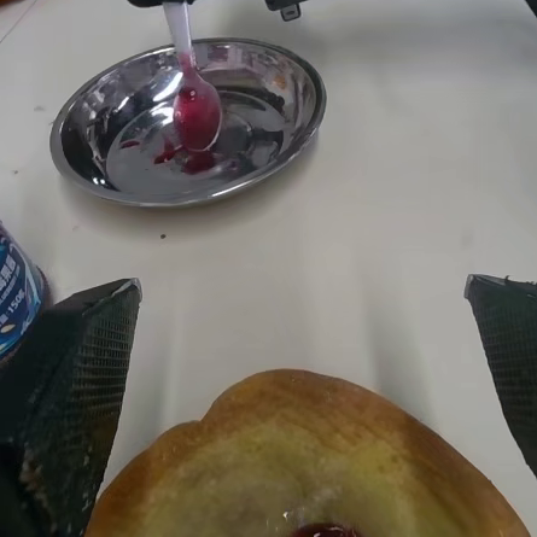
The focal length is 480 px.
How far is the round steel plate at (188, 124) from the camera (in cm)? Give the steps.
Real size ≈ 13.6 cm
Edge pixels: (50, 152), (325, 97)
Size in pixels = √((325 - 50)² + (152 - 97)²) = 280 px
Distance from the camera = focal length · real size / size in pixels = 480 · 13.6 / 280 = 23.3 cm
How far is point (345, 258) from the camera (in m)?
0.200
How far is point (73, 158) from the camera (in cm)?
22.9
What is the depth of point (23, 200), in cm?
24.5
